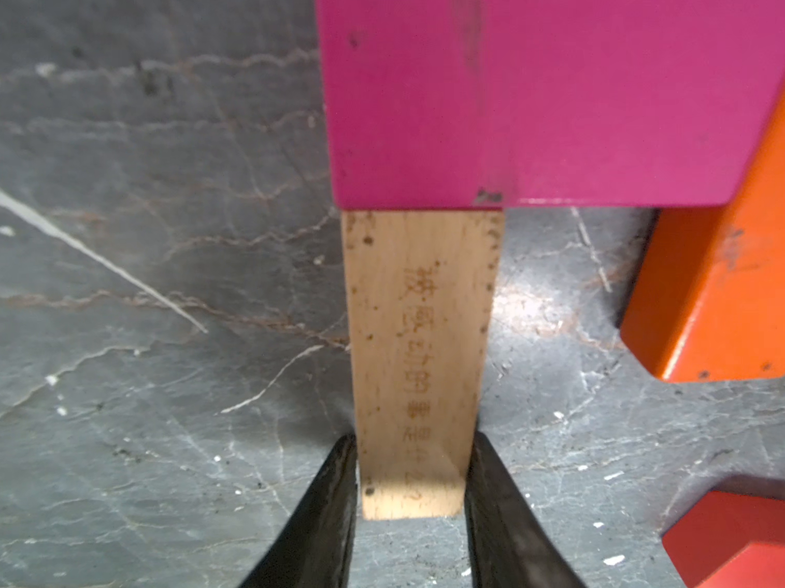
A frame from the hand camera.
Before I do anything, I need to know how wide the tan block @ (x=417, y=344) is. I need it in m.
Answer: 0.024 m
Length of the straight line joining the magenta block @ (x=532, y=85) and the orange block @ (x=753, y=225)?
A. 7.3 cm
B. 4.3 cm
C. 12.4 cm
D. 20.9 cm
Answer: B.
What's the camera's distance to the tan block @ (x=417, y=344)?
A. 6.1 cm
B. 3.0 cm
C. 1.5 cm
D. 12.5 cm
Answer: A.
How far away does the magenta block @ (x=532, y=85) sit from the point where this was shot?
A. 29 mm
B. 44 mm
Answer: B.
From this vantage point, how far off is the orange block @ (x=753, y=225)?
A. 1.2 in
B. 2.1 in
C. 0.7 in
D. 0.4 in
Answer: B.
